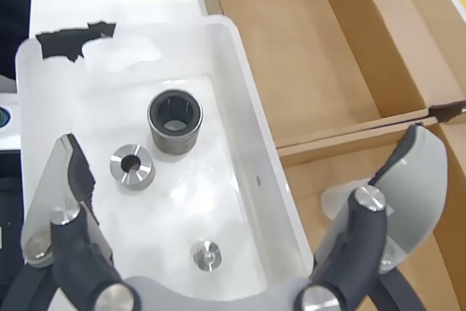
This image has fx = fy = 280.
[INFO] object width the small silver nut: 25 millimeters
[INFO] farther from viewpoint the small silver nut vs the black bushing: the black bushing
